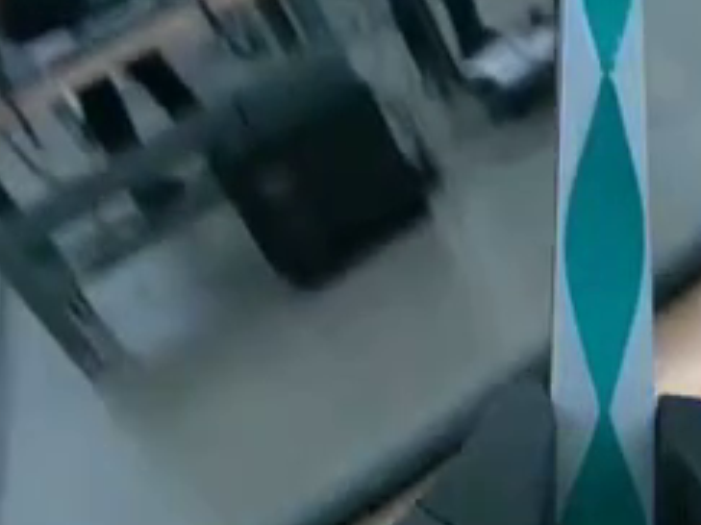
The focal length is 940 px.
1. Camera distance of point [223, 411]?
249.7 centimeters
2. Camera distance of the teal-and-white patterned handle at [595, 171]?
10.0 centimeters
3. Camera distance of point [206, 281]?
324.9 centimeters
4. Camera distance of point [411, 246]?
279.1 centimeters
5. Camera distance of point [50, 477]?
261.4 centimeters
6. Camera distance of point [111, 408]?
279.4 centimeters
